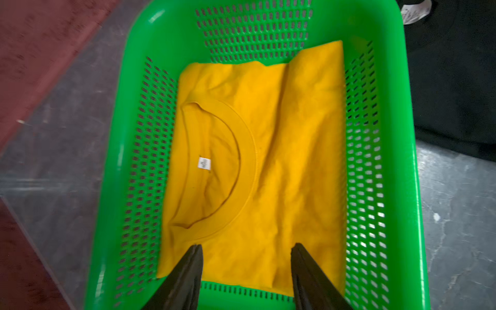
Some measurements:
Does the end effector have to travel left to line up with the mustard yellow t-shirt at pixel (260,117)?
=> No.
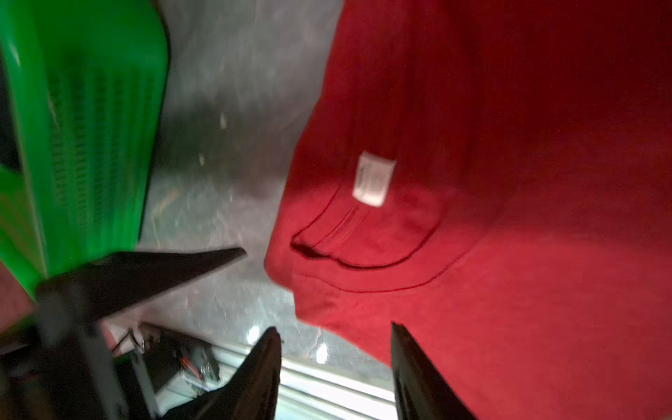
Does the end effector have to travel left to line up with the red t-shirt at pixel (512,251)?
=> No.
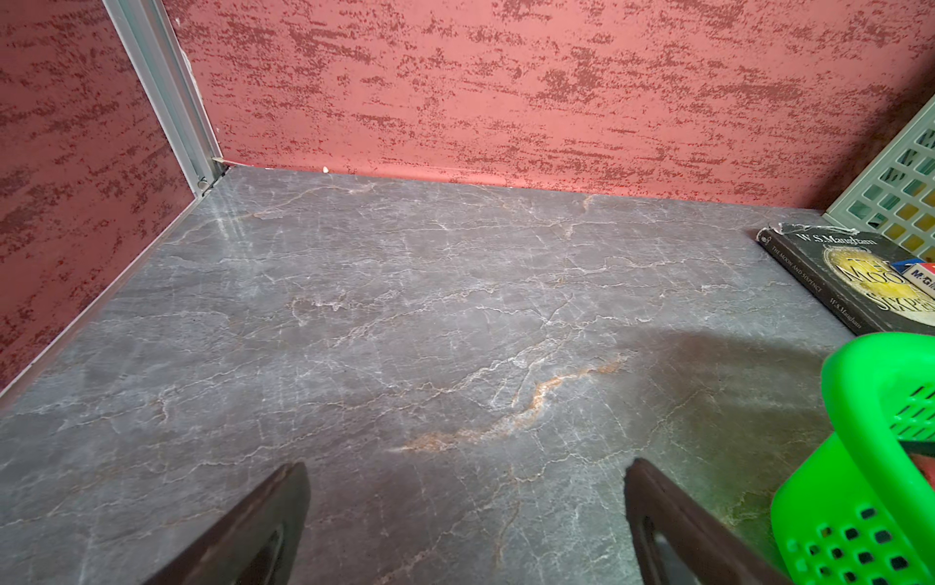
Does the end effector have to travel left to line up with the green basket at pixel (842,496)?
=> No.
